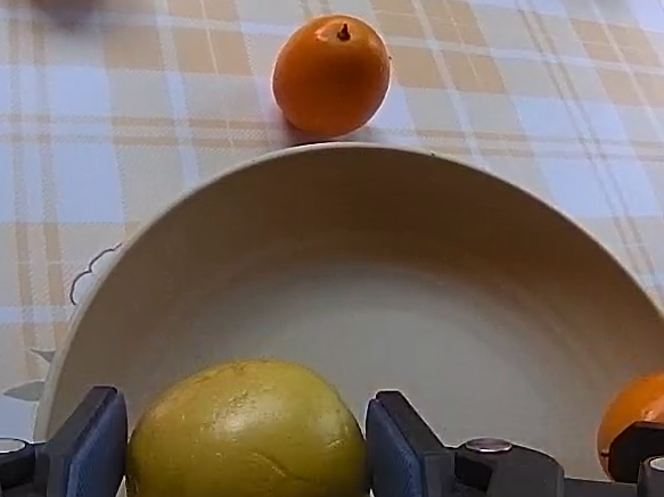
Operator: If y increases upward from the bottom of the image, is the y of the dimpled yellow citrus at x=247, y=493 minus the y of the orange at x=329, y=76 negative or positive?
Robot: Negative
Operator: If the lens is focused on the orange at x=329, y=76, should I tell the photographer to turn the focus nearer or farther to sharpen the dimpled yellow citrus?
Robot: Nearer
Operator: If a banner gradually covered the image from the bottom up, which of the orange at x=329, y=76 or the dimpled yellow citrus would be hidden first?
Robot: The dimpled yellow citrus
